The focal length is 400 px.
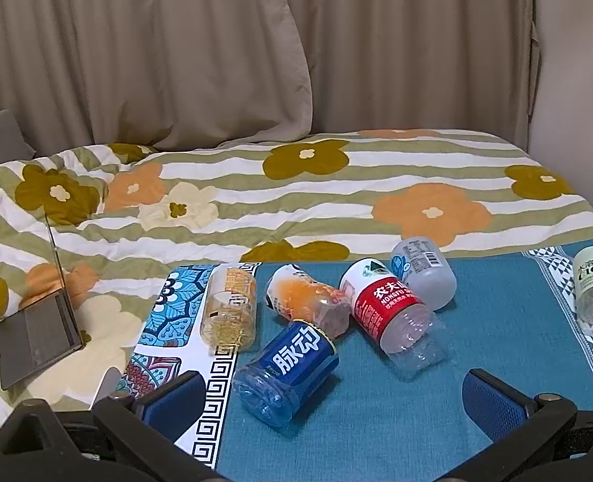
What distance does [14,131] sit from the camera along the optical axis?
1335 millimetres

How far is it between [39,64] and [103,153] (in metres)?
0.504

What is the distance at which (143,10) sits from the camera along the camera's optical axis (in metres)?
1.244

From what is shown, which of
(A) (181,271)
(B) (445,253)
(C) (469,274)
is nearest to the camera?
(C) (469,274)

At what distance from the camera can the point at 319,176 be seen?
1.123 metres

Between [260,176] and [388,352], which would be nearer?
[388,352]

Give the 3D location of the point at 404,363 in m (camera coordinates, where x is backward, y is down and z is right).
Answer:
(-0.368, 0.119, 0.105)

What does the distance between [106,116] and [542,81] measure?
5.562 feet

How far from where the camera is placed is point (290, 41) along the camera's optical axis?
1.211m

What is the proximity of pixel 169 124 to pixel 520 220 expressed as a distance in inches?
52.84

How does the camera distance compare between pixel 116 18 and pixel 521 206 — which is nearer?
pixel 521 206

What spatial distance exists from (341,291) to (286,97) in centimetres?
108.1

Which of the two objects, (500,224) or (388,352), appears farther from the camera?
(500,224)

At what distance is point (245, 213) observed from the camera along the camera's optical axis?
1.046 metres

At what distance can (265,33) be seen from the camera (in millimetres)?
1220

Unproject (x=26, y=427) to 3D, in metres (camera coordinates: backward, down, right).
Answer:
(-0.075, 0.043, -0.069)

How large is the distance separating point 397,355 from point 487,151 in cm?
106.3

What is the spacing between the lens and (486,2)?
119.5 centimetres

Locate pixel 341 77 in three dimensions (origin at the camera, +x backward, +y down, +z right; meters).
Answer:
(-1.416, -0.619, 0.156)

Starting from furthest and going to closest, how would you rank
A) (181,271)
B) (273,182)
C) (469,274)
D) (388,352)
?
(273,182) → (181,271) → (469,274) → (388,352)

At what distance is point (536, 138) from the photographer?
52.31 inches

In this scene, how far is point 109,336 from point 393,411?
0.609 meters

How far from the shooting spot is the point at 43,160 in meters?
1.195
